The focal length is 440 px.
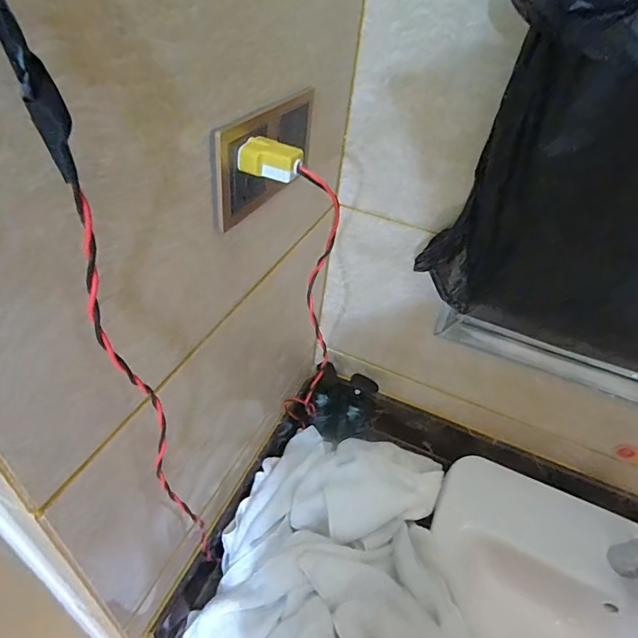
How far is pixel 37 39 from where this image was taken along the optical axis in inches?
7.39

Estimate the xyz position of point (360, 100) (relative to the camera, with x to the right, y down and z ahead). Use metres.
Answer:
(0.053, -0.283, 0.576)

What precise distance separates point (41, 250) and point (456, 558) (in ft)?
2.069

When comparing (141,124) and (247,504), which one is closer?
(141,124)

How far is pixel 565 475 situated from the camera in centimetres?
80.5

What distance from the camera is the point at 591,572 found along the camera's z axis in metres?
0.686

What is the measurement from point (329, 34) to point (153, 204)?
304 mm

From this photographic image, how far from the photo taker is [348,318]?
2.676ft

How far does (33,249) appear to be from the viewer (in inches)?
8.98

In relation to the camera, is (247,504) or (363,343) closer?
(247,504)

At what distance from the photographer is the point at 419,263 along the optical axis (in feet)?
2.022

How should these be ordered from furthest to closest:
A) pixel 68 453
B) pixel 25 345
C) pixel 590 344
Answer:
pixel 590 344 > pixel 68 453 > pixel 25 345

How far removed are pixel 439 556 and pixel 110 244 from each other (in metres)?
0.586

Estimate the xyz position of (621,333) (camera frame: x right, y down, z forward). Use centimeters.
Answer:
(41.2, 2.0, 60.8)

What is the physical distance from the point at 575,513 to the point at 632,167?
0.547m

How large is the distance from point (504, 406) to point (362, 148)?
507 millimetres

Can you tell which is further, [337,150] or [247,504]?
[247,504]

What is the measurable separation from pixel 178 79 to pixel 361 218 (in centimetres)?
41.9

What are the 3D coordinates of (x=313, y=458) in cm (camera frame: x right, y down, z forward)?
(-0.9, 23.9, 75.6)

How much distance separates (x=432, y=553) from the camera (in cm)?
62.1

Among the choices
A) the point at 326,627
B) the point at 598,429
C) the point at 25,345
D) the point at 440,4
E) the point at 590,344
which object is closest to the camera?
the point at 25,345

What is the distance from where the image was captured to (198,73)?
303 mm

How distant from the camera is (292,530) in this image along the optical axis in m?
0.671
